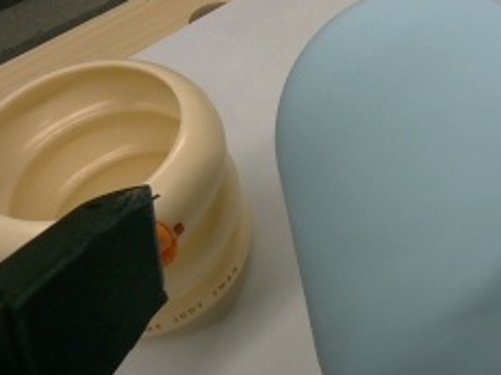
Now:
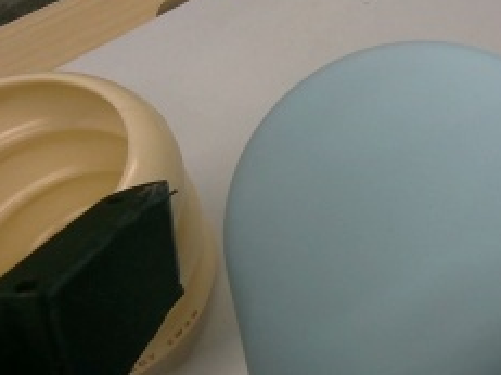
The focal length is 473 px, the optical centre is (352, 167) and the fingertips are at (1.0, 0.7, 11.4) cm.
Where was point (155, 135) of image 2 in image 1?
[203, 108]
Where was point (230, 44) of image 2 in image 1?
[256, 44]
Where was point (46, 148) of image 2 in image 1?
[107, 130]
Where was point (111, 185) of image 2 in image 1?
[160, 164]
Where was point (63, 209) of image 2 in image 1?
[118, 183]
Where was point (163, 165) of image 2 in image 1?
[206, 145]
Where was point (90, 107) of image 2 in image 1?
[144, 92]
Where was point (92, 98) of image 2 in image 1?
[148, 81]
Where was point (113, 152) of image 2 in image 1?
[163, 133]
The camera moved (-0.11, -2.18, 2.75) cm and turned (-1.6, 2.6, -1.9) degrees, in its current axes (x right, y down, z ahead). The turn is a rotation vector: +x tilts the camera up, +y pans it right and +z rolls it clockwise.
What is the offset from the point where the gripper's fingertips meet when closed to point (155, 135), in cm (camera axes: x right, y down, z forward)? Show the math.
Same point in image 1: (203, 108)
Lens distortion: small
Without the rotation = (203, 108) rotated by (1.6, -2.6, 1.9) degrees = (181, 88)
Parallax in y = 88 - 135 = -47 px
Pixels from centre = 88 - 167 = -79 px
Depth = (focal length × move down - pixels from centre × move ahead) / parallax = (473 × (-2.18) - (-79) × 2.75) / (-47) = (-1031.14 - (-217.25)) / (-47) = -813.89 / (-47) = 17.3 cm
Right of the camera = (x - centre x) × depth / focal length = (155 - 352) × 17.3 / 473 = -7.2 cm
Down from the camera = (y - centre y) × depth / focal length = (135 - 167) × 17.3 / 473 = -1.2 cm
Offset = (right, down, depth) - fingertips = (-7.2, -1.2, 17.3) - (1.0, 0.7, 11.4) = (-8.2, -1.9, 5.9) cm
Is that point where the fingertips would close? no
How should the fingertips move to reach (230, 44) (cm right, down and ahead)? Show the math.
Same point in image 1: (256, 44)
Lens distortion: small
Without the rotation = (256, 44) rotated by (1.6, -2.6, 1.9) degrees = (237, 25)
Parallax in y = 25 - 44 = -19 px
Pixels from centre = 25 - 167 = -142 px
Depth = (focal length × move down - pixels from centre × move ahead) / parallax = (473 × (-2.18) - (-142) × 2.75) / (-19) = (-1031.14 - (-390.5)) / (-19) = -640.64 / (-19) = 33.7 cm
Right of the camera = (x - centre x) × depth / focal length = (230 - 352) × 33.7 / 473 = -8.7 cm
Down from the camera = (y - centre y) × depth / focal length = (44 - 167) × 33.7 / 473 = -8.8 cm
Offset = (right, down, depth) - fingertips = (-8.7, -8.8, 33.7) - (1.0, 0.7, 11.4) = (-9.7, -9.5, 22.3) cm
Is that point where the fingertips would close? no
